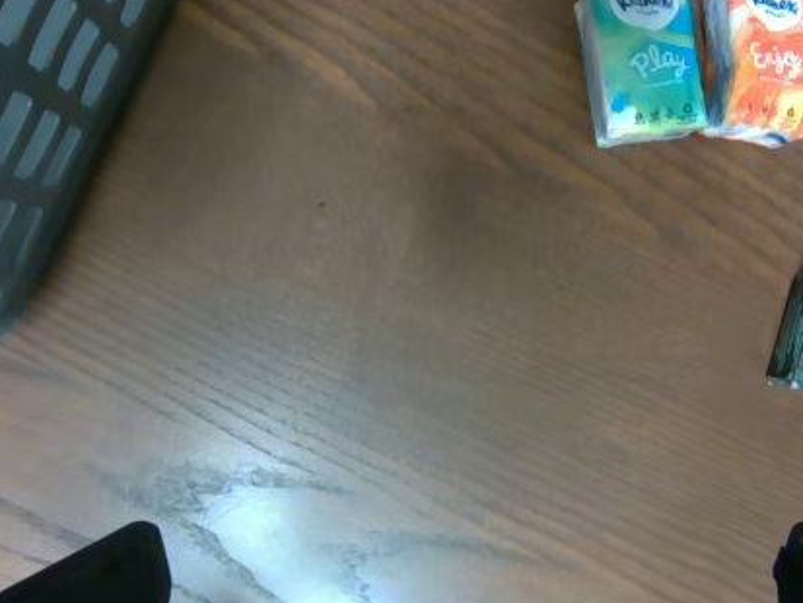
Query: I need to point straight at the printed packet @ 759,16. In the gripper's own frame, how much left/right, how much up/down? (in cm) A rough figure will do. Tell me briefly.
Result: Go 14cm right and 8cm up.
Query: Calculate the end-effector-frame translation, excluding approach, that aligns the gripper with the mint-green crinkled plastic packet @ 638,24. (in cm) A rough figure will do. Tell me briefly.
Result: Approximately 8cm right and 7cm up.
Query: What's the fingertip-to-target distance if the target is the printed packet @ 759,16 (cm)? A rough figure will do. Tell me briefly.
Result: 31cm in a straight line.
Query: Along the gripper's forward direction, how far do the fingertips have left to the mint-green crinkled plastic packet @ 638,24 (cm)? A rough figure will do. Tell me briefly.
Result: Estimated 26cm.
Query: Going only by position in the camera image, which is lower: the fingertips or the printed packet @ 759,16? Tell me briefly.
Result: The fingertips are lower in the camera image.
